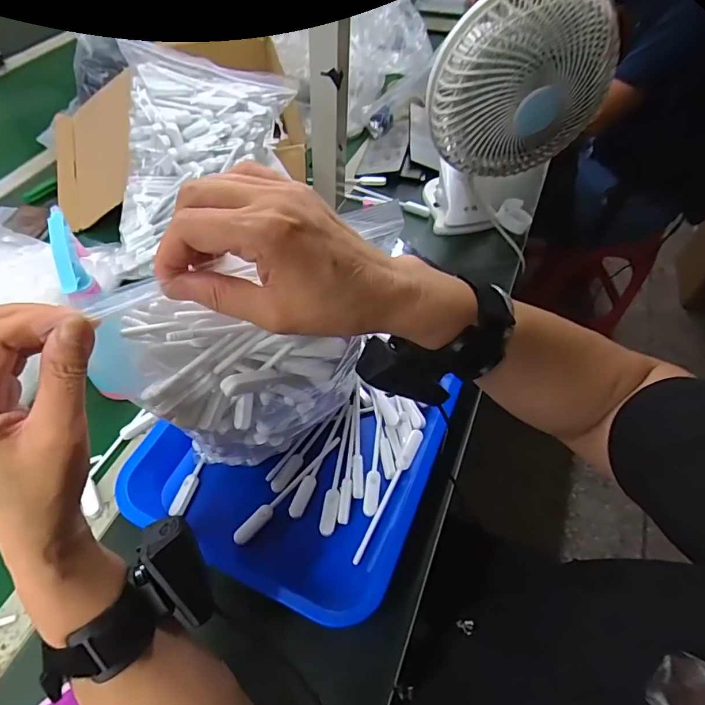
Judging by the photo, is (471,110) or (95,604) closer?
(95,604)

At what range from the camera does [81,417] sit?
21.9 cm

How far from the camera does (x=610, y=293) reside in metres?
1.502

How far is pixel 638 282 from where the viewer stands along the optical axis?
133.5 centimetres

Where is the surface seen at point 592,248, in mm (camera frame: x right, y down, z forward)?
(614, -264, 1223)

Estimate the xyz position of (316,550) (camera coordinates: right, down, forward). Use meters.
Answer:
(-0.035, 0.189, 0.426)

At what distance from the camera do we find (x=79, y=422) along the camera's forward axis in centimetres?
21.9

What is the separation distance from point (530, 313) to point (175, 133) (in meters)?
0.478

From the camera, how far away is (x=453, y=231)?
2.334 ft

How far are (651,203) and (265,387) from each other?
46.07 inches

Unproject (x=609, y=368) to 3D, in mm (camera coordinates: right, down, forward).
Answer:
(171, 11, 316)

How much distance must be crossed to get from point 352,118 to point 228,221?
0.770 m

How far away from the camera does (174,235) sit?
21.9 cm

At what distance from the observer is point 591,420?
0.321 metres

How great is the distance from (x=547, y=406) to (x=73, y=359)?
299mm

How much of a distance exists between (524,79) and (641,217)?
858mm

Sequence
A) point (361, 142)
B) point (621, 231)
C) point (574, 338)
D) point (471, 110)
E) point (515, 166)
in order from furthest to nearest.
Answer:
1. point (621, 231)
2. point (361, 142)
3. point (515, 166)
4. point (471, 110)
5. point (574, 338)

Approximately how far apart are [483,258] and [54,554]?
63.8cm

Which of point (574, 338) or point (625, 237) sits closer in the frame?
point (574, 338)

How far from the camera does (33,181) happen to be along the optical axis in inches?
29.54

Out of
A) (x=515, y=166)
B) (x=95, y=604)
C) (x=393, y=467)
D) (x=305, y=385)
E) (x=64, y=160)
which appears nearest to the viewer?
(x=95, y=604)

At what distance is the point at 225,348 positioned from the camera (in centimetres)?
29.4

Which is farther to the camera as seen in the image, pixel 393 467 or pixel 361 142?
pixel 361 142
